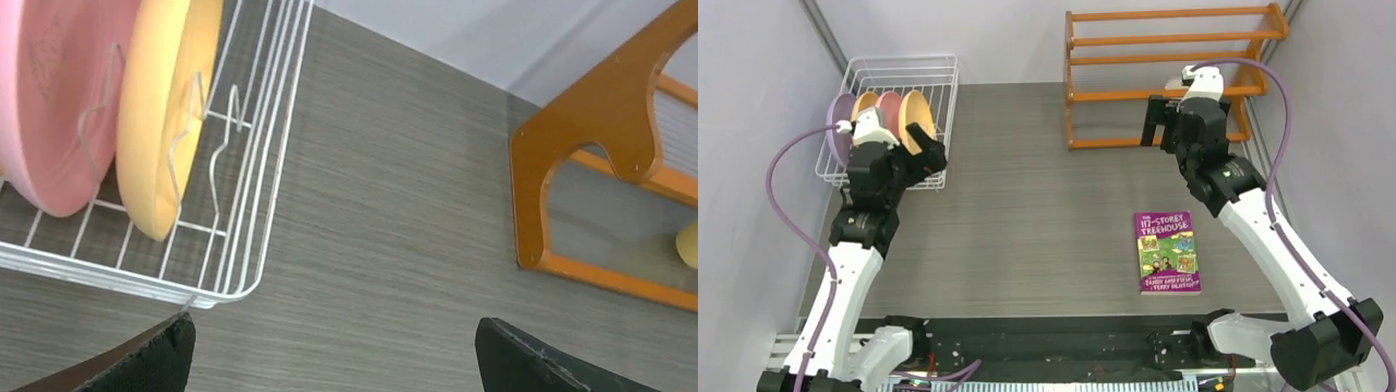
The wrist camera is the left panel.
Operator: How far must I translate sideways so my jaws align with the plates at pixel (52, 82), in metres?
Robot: left 0.177
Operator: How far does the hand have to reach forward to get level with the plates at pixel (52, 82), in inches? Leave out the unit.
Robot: 7.4
